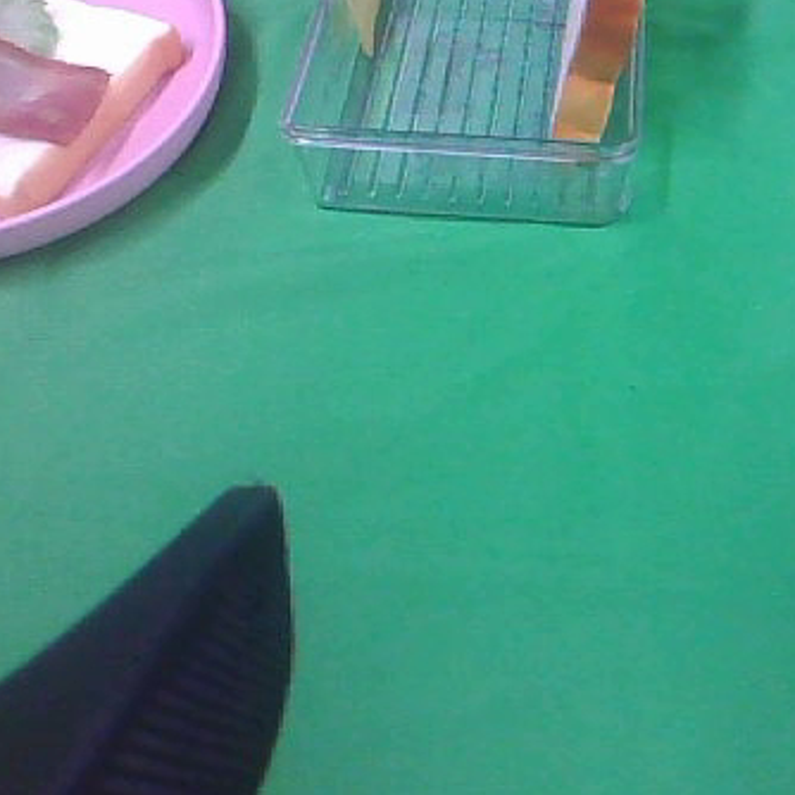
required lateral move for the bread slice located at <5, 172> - Left
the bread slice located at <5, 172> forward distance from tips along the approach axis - 331 mm
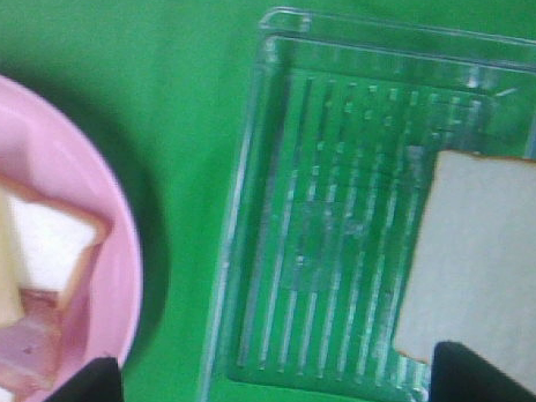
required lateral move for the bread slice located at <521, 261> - Right
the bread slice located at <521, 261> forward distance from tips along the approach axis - 93 mm
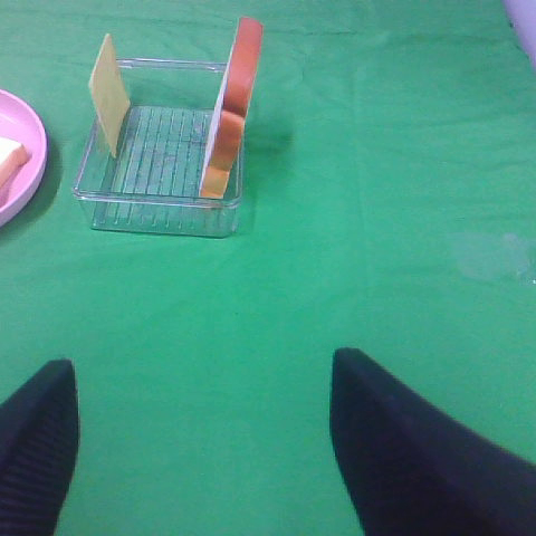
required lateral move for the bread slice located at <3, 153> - Left
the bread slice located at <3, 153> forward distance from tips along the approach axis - 394 mm
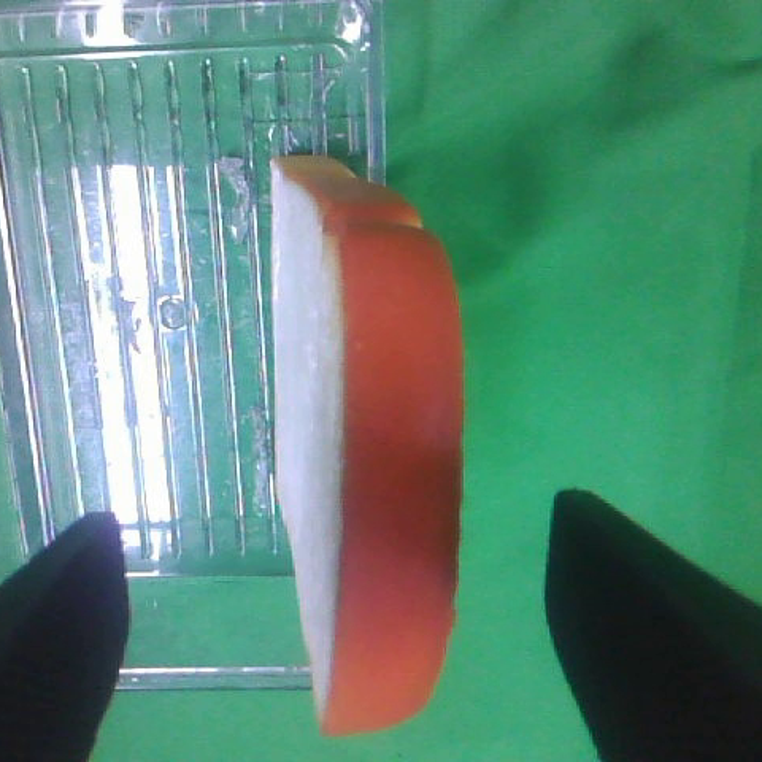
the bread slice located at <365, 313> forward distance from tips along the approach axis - 16 mm
